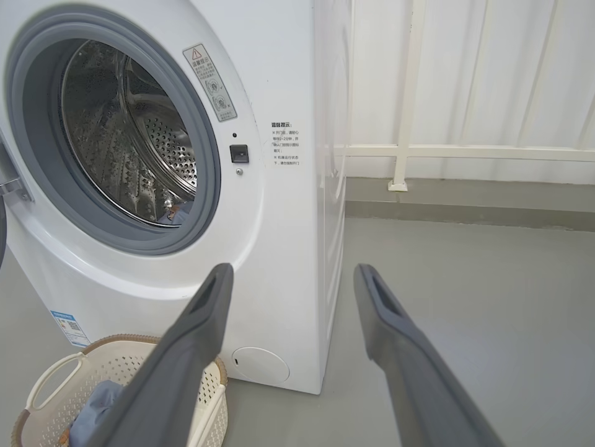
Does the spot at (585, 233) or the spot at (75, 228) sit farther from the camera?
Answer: It would be the spot at (585, 233).
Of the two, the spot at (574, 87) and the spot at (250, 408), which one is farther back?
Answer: Farther: the spot at (574, 87)
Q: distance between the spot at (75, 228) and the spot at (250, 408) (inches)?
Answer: roughly 16.6 inches
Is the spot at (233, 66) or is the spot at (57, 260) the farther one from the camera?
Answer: The spot at (57, 260), I'd say.
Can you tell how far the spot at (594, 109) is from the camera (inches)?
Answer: That's 36.1 inches.
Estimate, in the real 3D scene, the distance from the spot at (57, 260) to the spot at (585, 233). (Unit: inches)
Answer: Just about 54.1 inches.
